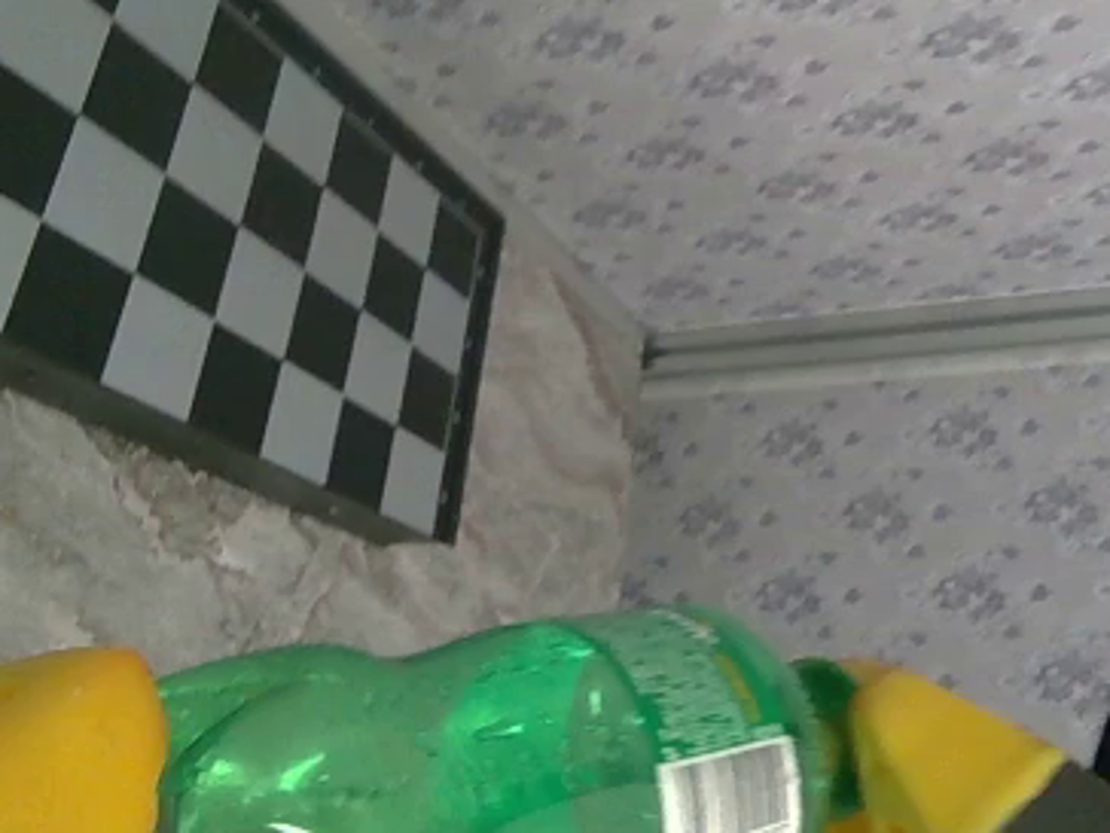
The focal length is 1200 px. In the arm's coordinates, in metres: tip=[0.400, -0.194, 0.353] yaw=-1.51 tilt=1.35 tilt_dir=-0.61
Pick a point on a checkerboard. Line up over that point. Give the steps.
Checkerboard: pixel (105, 230)
Spot straight below the gripper: left of the picture
Offset right in the picture ~ 0.175 m
Offset up in the picture ~ 0.169 m
Picture right, in the arm's axes = (cos(yaw), sin(yaw)) = (cos(-1.51), sin(-1.51)) = (0.061, -0.998)
Picture up, in the arm's axes = (-sin(yaw), cos(yaw)) = (0.998, 0.061)
Move = offset right * picture right + offset up * picture up = 0.175 * (0.061, -0.998) + 0.169 * (0.998, 0.061) = (0.179, -0.164) m
Goal = tip + move = (0.400, -0.194) + (0.179, -0.164) = (0.579, -0.358) m
Length of the move = sqrt(0.179**2 + (-0.164)**2) = 0.243 m
Lined up before the move (within 0.02 m)? 0.243 >= 0.02, so no
